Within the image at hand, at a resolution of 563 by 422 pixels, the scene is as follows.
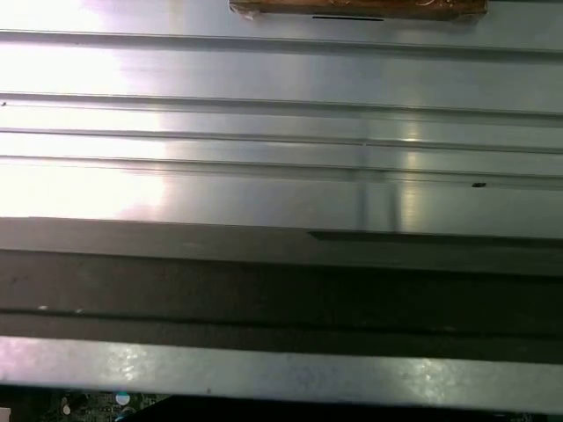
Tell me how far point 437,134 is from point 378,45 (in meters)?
0.068

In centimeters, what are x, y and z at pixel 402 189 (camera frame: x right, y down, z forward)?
(8.0, -1.6, 22.8)

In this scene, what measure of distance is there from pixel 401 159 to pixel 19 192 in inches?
9.94

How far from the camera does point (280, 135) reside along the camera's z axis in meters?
0.224

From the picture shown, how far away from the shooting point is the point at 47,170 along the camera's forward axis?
22.8 centimetres

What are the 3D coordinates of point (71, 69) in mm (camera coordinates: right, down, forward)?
(-134, -94, 223)

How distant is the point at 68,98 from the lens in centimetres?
22.5

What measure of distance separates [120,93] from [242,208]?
10.8cm

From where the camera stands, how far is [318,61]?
0.222 meters

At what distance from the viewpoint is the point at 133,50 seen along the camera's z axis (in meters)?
0.222

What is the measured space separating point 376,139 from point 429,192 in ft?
0.163

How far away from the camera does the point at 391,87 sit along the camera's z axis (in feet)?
0.726

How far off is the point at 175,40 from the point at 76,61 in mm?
66

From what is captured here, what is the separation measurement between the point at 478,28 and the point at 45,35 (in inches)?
10.83

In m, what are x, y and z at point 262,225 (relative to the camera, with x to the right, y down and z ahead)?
(-0.011, 0.007, 0.229)

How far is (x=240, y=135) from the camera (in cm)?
22.5

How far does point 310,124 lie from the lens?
8.82 inches

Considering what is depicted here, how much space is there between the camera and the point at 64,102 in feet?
0.739
